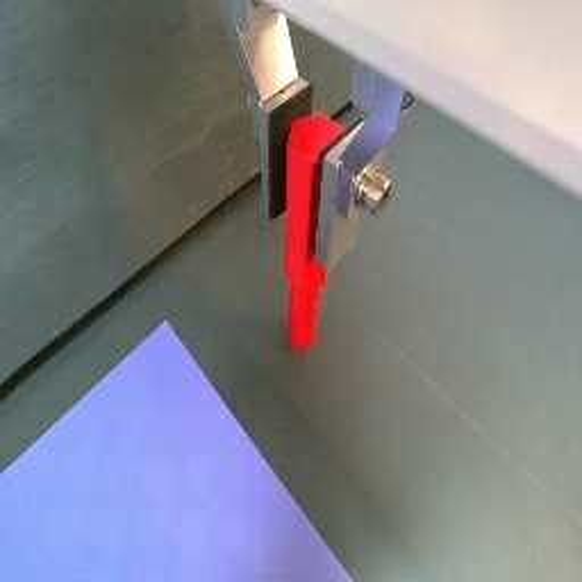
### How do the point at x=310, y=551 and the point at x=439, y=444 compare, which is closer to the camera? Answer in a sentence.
Comparing the point at x=310, y=551 with the point at x=439, y=444, the nearer to the camera is the point at x=310, y=551.

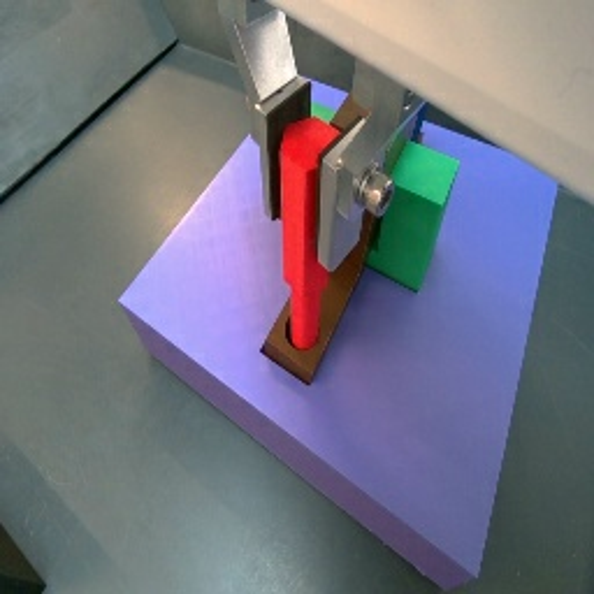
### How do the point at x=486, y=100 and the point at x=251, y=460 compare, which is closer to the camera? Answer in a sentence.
Comparing the point at x=486, y=100 with the point at x=251, y=460, the nearer to the camera is the point at x=486, y=100.

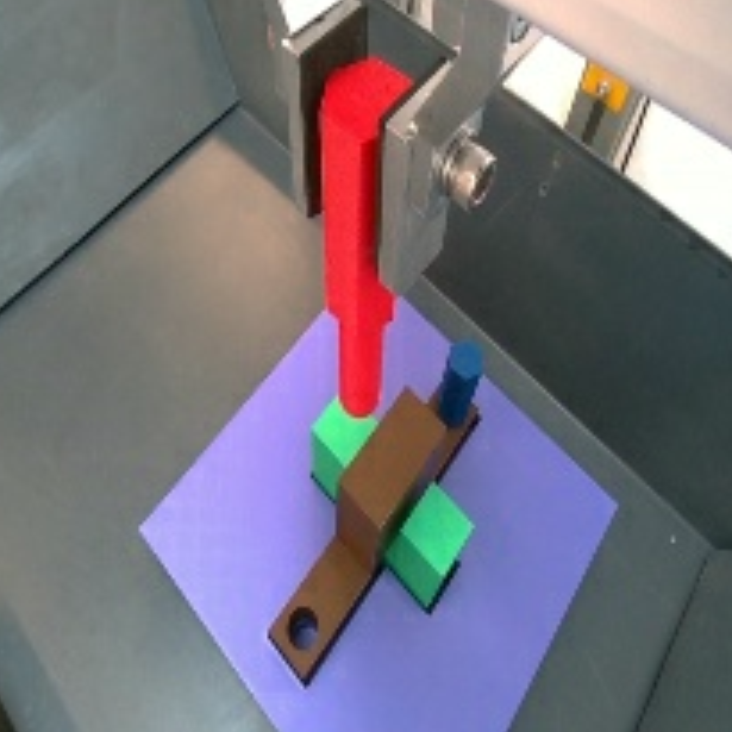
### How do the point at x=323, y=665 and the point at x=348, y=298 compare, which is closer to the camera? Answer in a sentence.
Comparing the point at x=323, y=665 with the point at x=348, y=298, the nearer to the camera is the point at x=348, y=298.

